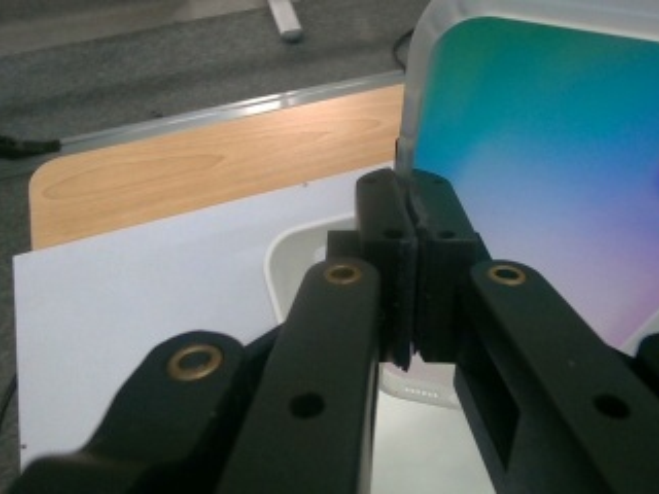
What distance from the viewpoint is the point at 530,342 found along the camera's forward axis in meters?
0.060

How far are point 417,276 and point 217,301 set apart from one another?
229mm

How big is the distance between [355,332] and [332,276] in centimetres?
1.8

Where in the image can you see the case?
(569, 175)

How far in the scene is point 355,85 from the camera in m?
1.268

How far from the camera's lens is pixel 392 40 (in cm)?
141.0

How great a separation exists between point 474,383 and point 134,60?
4.859 ft

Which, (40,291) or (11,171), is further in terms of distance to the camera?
(11,171)

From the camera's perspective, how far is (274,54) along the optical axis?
4.454 feet

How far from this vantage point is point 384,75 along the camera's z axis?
132.9 centimetres

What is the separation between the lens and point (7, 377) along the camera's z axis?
36.99 inches

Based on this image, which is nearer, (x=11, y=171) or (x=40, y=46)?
(x=11, y=171)

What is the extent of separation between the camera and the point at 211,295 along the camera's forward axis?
299 mm

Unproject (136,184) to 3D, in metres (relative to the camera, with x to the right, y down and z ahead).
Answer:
(-0.151, -0.050, 0.367)

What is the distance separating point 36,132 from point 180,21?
0.542 meters

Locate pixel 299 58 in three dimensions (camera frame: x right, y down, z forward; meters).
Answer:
(-0.087, -0.565, 1.352)

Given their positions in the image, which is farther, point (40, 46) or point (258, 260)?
point (40, 46)

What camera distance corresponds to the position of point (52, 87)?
4.150ft
